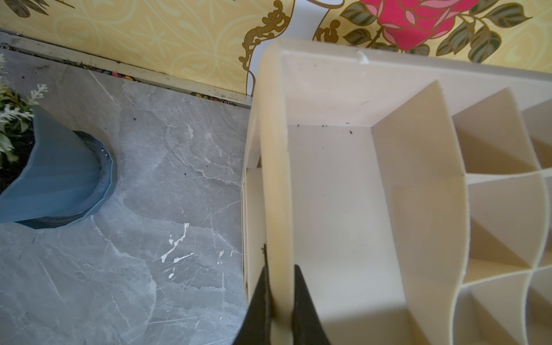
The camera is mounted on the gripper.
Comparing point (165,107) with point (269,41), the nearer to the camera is point (269,41).
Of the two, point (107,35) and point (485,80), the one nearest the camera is point (485,80).
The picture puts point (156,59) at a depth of 34 cm.
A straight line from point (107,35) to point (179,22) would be 14 cm long.
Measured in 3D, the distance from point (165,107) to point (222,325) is 35 cm.
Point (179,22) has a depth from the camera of 27 cm.
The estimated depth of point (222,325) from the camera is 29 cm.
